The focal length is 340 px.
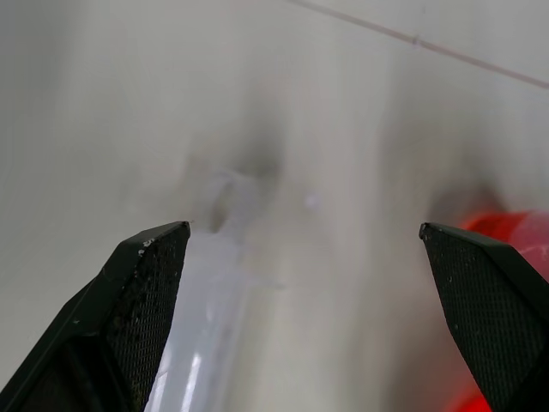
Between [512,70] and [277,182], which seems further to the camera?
[512,70]

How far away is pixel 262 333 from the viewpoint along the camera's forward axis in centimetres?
14.9

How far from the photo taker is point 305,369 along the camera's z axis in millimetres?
154

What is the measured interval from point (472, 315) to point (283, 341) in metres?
0.093

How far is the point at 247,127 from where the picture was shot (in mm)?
155

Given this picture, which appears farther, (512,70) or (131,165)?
(512,70)

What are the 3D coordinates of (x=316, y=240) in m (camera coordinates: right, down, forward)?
(0.020, 0.015, 0.160)

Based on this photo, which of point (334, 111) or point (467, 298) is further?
point (334, 111)

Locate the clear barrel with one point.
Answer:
(207,344)

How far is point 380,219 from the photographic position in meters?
0.171

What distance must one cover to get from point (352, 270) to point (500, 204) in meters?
0.107

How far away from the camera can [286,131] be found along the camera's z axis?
16.1 cm

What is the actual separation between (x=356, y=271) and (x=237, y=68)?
112 mm

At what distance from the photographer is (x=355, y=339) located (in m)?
0.161

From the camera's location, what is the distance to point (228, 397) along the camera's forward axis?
0.469 feet

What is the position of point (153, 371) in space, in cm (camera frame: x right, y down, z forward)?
(-2.6, 3.5, 7.3)

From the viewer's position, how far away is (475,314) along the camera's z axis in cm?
7.4

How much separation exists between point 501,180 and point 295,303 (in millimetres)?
146
